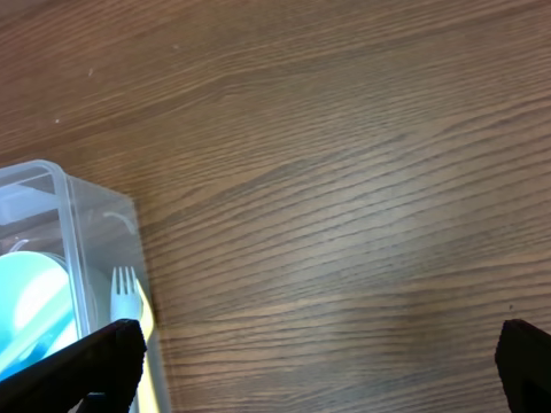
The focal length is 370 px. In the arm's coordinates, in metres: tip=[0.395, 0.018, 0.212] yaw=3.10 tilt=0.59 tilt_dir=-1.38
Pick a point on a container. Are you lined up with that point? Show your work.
Container: pixel (25, 208)
Where the gripper would land: (356, 284)
Error right in the picture ≈ -0.289 m
Error up in the picture ≈ 0.063 m
Picture right, in the arm's axes = (cos(yaw), sin(yaw)) = (cos(3.10), sin(3.10)) = (-0.999, 0.042)
Picture up, in the arm's axes = (-sin(yaw), cos(yaw)) = (-0.042, -0.999)
Move = error right · picture right + error up · picture up = -0.289 · (-0.999, 0.042) + 0.063 · (-0.042, -0.999) = (0.286, -0.075) m
New position = tip + move = (0.395, 0.018) + (0.286, -0.075) = (0.681, -0.057) m
Distance to move = √(0.286² + (-0.075)²) = 0.296 m
Lined up (within 0.02 m)? 0.296 ≥ 0.02, so no
